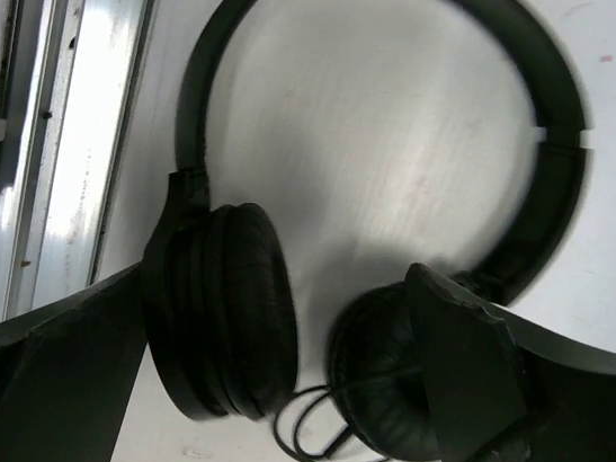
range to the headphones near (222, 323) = 12.0 centimetres
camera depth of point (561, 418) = 6.4 centimetres
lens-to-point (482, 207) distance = 19.6 centimetres
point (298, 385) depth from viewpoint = 20.3 centimetres
